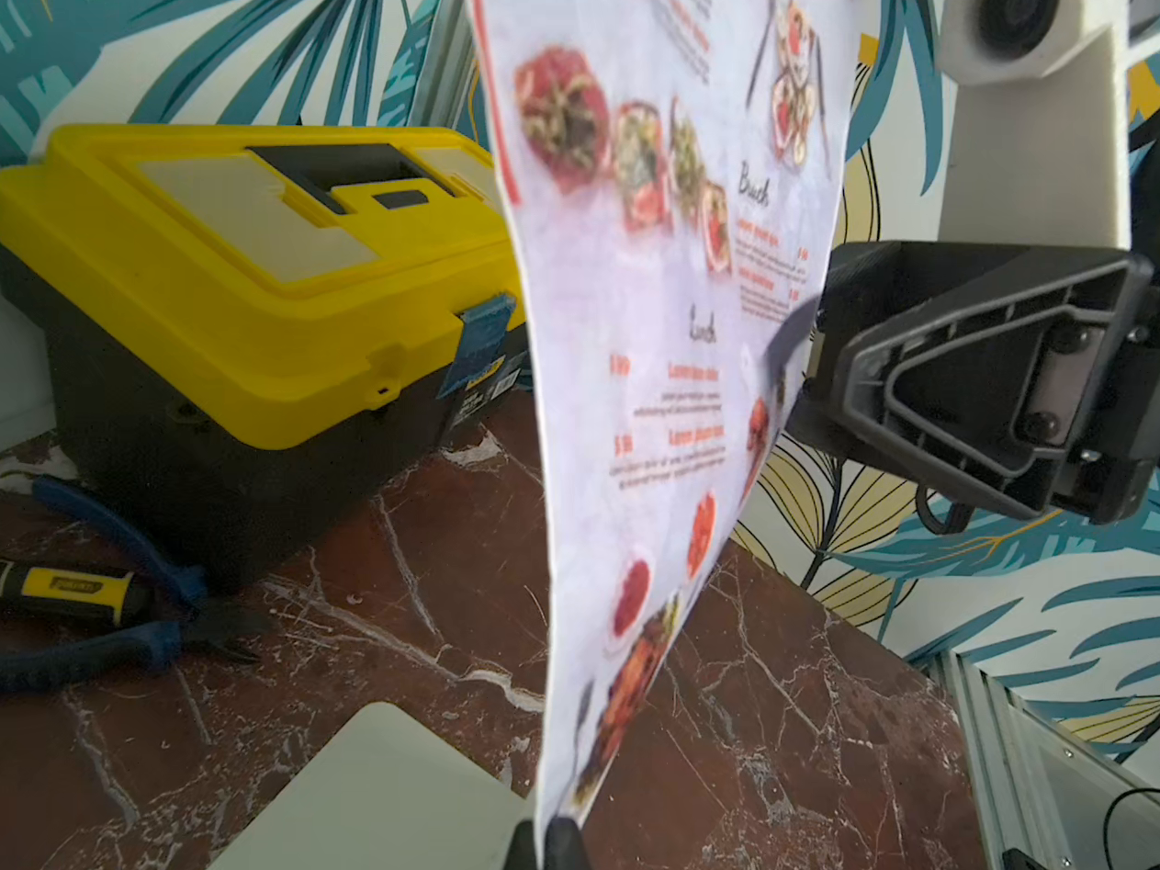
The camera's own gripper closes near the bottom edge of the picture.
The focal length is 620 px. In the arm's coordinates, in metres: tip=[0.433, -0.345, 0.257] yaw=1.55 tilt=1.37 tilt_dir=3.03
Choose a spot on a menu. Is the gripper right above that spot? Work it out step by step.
Menu: pixel (670, 61)
Where the gripper would land: (544, 842)
Offset right in the picture ≈ -0.018 m (as if seen from straight overhead; perspective puts the point's pixel right of the landing spot)
Offset up in the picture ≈ 0.071 m
Picture right, in the arm's axes = (cos(yaw), sin(yaw)) = (cos(1.55), sin(1.55)) = (0.021, 1.000)
Picture up, in the arm's axes = (-sin(yaw), cos(yaw)) = (-1.000, 0.021)
Move = offset right * picture right + offset up * picture up = -0.018 * (0.021, 1.000) + 0.071 * (-1.000, 0.021) = (-0.071, -0.017) m
Goal = tip + move = (0.433, -0.345) + (-0.071, -0.017) = (0.362, -0.362) m
Length of the move = sqrt((-0.071)^2 + (-0.017)^2) = 0.073 m
Lined up (within 0.02 m)? 0.073 >= 0.02, so no
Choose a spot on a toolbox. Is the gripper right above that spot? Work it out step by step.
Toolbox: pixel (266, 286)
Where the gripper would land: (544, 842)
Offset right in the picture ≈ -0.107 m
Offset up in the picture ≈ 0.214 m
Picture right, in the arm's axes = (cos(yaw), sin(yaw)) = (cos(1.55), sin(1.55)) = (0.021, 1.000)
Picture up, in the arm's axes = (-sin(yaw), cos(yaw)) = (-1.000, 0.021)
Move = offset right * picture right + offset up * picture up = -0.107 * (0.021, 1.000) + 0.214 * (-1.000, 0.021) = (-0.216, -0.103) m
Goal = tip + move = (0.433, -0.345) + (-0.216, -0.103) = (0.217, -0.448) m
Length of the move = sqrt((-0.216)^2 + (-0.103)^2) = 0.239 m
Lined up (within 0.02 m)? 0.239 >= 0.02, so no
